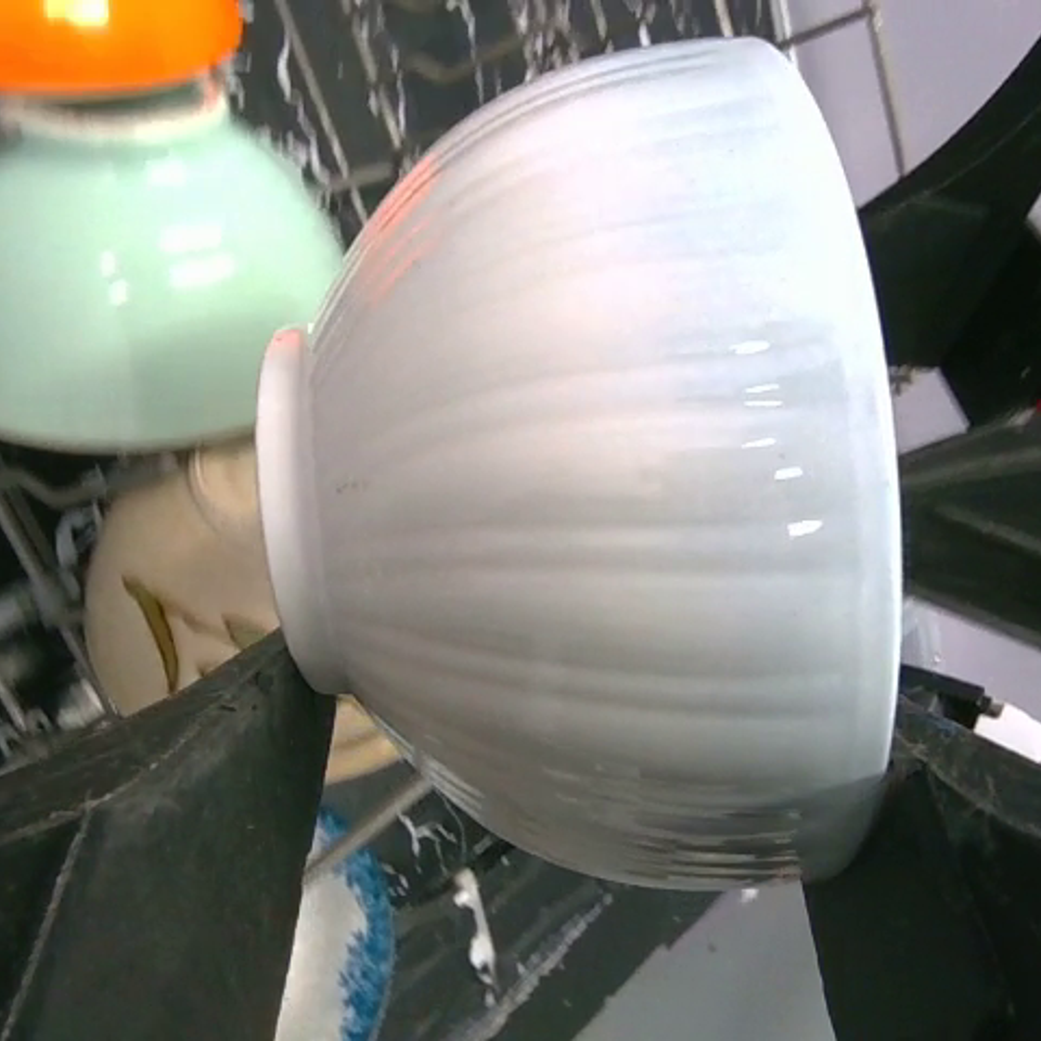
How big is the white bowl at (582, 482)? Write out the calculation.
Actual size: about 9.1 cm
Edges: (543, 77), (612, 876)
Size in the image = sqrt((612 - 543)^2 + (876 - 77)^2) = 802 px
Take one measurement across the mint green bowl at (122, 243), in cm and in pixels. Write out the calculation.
Actual size: about 7.8 cm
Edges: (100, 106), (131, 449)
Size in the image = sqrt((131 - 100)^2 + (449 - 106)^2) = 344 px
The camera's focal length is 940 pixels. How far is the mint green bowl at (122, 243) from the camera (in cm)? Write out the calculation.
Depth = focal length * actual size / size in the image = 940 * 7.8 / 344 = 21.3 cm
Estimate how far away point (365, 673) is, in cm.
11.0
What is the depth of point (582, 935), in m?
0.50
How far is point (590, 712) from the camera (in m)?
0.09
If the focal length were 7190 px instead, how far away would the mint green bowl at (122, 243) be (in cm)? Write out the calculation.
Depth = focal length * actual size / size in the image = 7190 * 7.8 / 344 = 163.0 cm
